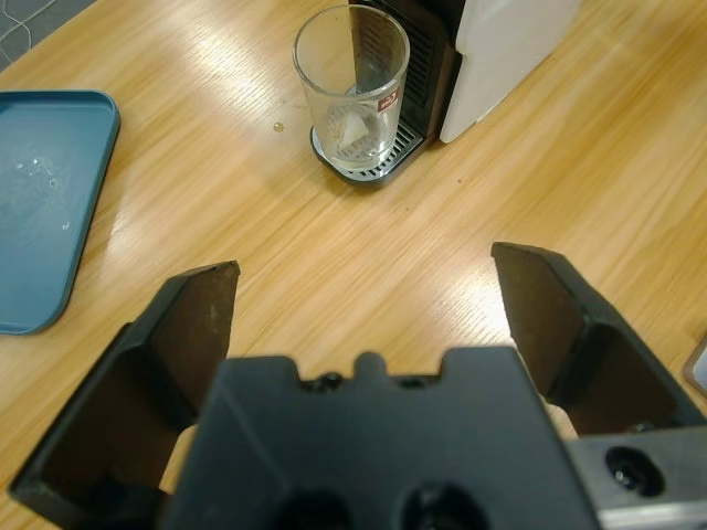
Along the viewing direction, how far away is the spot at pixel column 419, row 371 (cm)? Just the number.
26
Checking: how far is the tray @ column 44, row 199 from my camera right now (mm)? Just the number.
299
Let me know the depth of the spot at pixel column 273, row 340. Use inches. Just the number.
11
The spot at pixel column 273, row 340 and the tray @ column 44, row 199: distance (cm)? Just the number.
26
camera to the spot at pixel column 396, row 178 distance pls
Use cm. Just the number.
30
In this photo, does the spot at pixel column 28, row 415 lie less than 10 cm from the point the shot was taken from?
Nope
